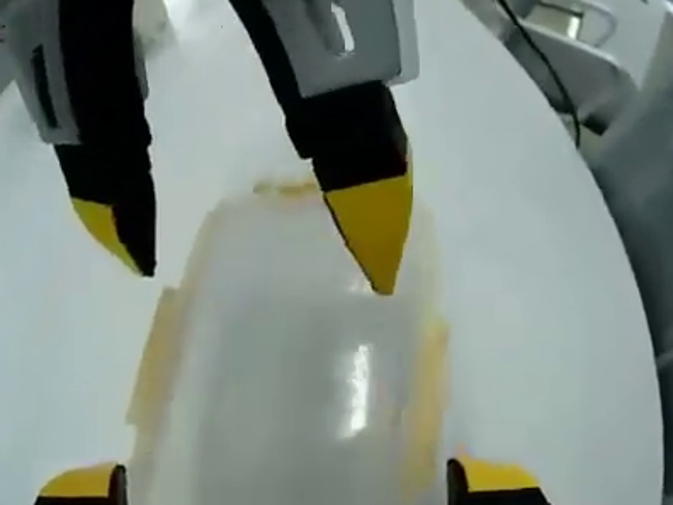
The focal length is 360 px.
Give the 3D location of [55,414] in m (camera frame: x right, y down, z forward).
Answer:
(-0.202, 0.113, 0.183)

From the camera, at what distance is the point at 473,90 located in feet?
1.054

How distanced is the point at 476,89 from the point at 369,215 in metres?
0.315

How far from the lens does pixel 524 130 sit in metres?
0.289

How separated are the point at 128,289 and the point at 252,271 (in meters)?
0.098

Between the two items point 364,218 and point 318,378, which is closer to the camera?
point 364,218

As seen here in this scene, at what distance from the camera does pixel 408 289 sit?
0.709ft

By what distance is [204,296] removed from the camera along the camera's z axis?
224 mm

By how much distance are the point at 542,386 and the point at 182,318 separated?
9.06 inches

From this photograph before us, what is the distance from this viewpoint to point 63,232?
0.275 metres

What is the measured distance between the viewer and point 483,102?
311mm

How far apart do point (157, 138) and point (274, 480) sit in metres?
0.328

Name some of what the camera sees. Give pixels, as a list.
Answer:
- clear plastic container [286,417]

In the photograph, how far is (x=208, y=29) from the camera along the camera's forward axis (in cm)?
47.1

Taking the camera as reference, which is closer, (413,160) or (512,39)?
(413,160)

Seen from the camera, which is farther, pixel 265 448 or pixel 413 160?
pixel 413 160

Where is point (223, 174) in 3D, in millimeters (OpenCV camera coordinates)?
(-91, -66, 282)

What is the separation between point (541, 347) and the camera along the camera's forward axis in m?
0.190
